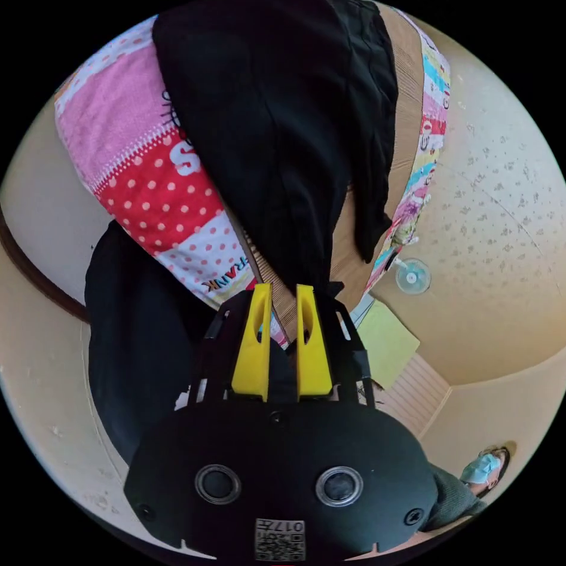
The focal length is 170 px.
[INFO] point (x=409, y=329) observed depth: 6.4 feet.
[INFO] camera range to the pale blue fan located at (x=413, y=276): 4.2 feet.
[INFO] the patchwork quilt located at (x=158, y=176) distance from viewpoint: 0.4 feet.
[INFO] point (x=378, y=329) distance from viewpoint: 6.7 feet.
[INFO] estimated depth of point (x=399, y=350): 6.3 feet.
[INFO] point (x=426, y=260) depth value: 4.2 feet.
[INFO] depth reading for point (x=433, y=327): 5.1 feet.
